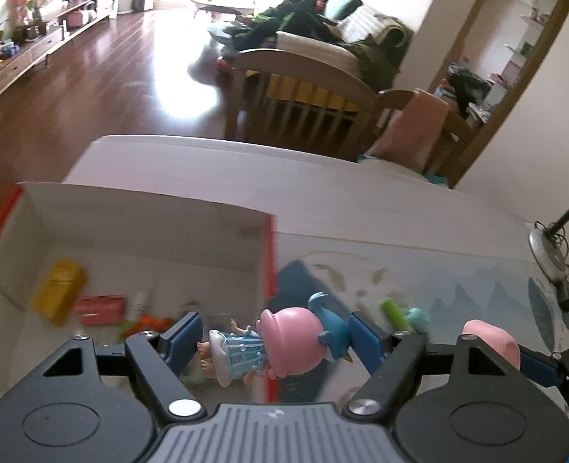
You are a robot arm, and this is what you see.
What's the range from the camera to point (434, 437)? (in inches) approx. 1.7 inches
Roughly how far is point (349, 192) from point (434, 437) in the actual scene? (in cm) approx. 49.6 centimeters
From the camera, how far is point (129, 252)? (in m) approx. 0.336 meters
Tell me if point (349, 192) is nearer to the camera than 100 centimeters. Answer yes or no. yes
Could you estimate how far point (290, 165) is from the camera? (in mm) approx. 523 millimeters
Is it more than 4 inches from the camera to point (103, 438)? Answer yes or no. no
